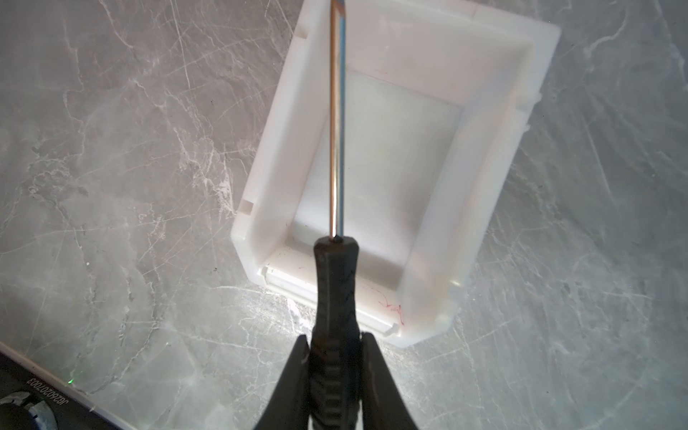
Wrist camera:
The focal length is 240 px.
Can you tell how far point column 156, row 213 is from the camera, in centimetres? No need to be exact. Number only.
23
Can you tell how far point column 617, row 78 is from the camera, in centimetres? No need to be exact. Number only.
18
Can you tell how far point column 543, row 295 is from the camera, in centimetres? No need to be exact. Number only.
19
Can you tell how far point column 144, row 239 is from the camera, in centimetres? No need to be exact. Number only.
23
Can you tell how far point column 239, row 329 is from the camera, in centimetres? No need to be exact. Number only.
22
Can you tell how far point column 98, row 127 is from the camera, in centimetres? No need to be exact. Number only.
23
